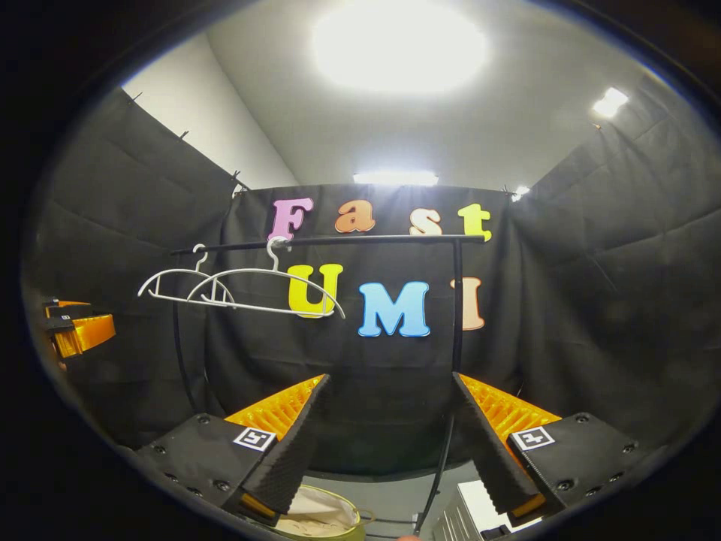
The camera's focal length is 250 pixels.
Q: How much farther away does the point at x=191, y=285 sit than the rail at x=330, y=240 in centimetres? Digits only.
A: 54.8
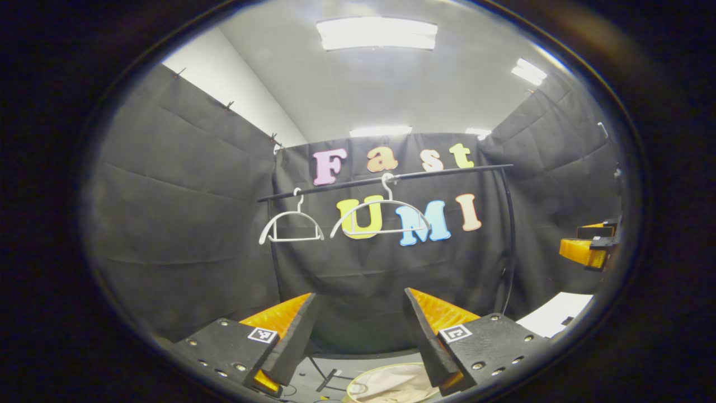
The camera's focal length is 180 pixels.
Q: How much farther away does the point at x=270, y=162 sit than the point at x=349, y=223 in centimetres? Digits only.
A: 26.2
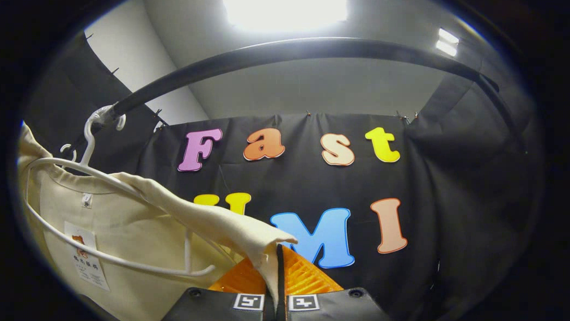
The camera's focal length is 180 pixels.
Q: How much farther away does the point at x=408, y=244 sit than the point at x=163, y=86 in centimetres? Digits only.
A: 42.4
